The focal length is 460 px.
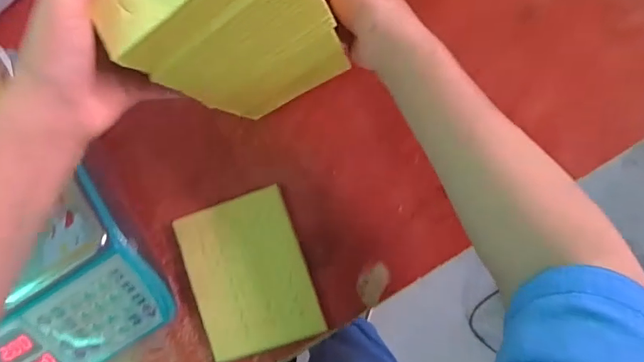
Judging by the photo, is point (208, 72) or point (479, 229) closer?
point (208, 72)

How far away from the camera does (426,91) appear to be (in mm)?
387

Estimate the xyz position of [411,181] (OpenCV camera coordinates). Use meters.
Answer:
(0.088, 0.001, 0.482)

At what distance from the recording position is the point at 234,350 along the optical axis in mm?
470

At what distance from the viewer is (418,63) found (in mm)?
383

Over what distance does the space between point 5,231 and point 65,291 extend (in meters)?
0.189

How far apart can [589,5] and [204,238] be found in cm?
45.0

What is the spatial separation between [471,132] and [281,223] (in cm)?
20.6

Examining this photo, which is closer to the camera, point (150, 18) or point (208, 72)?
point (150, 18)

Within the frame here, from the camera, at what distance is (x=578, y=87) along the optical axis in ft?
1.618

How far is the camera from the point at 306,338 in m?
0.474

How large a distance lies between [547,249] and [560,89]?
0.210m

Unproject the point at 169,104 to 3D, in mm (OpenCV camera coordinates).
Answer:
(-168, -83, 486)

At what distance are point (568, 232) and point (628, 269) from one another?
42 millimetres

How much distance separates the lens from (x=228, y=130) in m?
0.493

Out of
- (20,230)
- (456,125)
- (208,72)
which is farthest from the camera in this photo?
(456,125)

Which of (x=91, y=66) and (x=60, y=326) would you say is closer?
(x=91, y=66)

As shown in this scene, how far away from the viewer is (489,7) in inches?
19.44

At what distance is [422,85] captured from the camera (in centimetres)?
38.7

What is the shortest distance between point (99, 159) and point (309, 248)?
0.813 ft

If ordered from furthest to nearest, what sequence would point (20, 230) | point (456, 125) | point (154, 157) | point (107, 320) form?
1. point (154, 157)
2. point (107, 320)
3. point (456, 125)
4. point (20, 230)

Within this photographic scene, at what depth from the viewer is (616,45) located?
19.50 inches

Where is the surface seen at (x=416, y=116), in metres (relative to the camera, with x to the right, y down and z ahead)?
(0.076, -0.053, 0.400)
